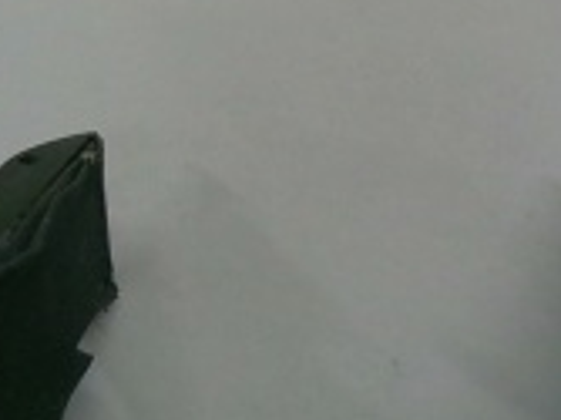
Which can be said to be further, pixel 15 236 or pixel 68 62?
pixel 68 62

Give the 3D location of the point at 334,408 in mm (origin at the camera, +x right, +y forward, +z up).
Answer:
(7, 103, -27)

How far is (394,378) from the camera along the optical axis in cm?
10.4

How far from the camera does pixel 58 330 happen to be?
7.8 cm

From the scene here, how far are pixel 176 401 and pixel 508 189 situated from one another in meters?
0.059

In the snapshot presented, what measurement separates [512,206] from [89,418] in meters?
0.069

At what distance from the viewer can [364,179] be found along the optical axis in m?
0.115

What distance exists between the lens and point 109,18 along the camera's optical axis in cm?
12.8

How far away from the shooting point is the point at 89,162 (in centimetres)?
8.5

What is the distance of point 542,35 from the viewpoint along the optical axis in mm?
124

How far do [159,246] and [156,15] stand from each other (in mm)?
43

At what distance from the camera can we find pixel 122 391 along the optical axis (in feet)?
0.342

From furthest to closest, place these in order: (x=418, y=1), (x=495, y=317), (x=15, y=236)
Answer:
1. (x=418, y=1)
2. (x=495, y=317)
3. (x=15, y=236)

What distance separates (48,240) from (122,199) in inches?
1.63

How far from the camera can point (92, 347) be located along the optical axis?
10.6 cm

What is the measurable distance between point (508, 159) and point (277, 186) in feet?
0.123

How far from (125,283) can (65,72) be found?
39mm

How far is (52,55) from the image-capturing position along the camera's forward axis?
12.5cm

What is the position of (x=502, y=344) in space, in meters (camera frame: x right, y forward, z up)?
(0.032, 0.105, -0.019)

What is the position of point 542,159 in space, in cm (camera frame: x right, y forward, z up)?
(4.2, 11.6, 0.8)

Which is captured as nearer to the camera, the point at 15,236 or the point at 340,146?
the point at 15,236

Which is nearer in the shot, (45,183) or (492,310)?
(45,183)

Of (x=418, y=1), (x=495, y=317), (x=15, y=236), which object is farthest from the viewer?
(x=418, y=1)
